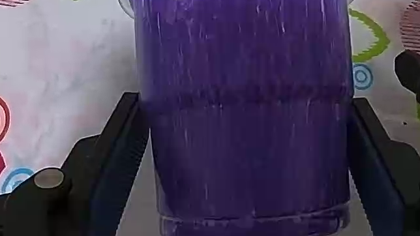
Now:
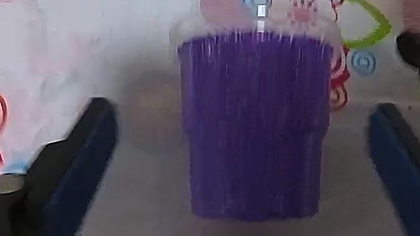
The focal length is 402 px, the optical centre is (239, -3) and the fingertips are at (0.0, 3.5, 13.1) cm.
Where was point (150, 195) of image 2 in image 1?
[150, 202]
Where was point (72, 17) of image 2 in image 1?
[74, 25]
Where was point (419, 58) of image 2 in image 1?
[419, 81]
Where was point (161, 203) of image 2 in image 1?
[159, 210]
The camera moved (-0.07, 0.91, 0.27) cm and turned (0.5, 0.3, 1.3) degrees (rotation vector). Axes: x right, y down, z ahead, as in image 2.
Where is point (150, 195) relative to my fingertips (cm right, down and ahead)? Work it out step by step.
Same point in image 1: (150, 202)
Lens distortion: too large to triangulate
Depth ≈ 17.5 cm
Right of the camera ≈ -4.3 cm
Down from the camera ≈ 9.6 cm
From the fingertips = (right, down, depth) - fingertips = (-4.3, 9.6, 17.5) - (0.0, 3.5, 13.1) = (-4.3, 6.1, 4.4) cm
Would closing now pinch that exact spot? no
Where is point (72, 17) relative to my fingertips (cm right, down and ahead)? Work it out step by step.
Same point in image 1: (74, 25)
Lens distortion: large, but it has little effect on this depth
Without the rotation = (74, 25) rotated by (-0.5, -0.3, -1.3) degrees = (72, 32)
Parallax in y = 32 - 17 = 15 px
Pixels from centre = 32 - (-3) = 35 px
Depth = (focal length · move down - pixels from centre · move ahead) / parallax = (402 · 0.91 - 35 · 0.27) / 15 = (365.82 - 9.45) / 15 = 356.37 / 15 = 23.8 cm
Right of the camera ≈ -10.6 cm
Down from the camera ≈ 1.3 cm
From the fingertips = (right, down, depth) - fingertips = (-10.6, 1.3, 23.8) - (0.0, 3.5, 13.1) = (-10.6, -2.2, 10.7) cm
Would closing now pinch that exact spot? no
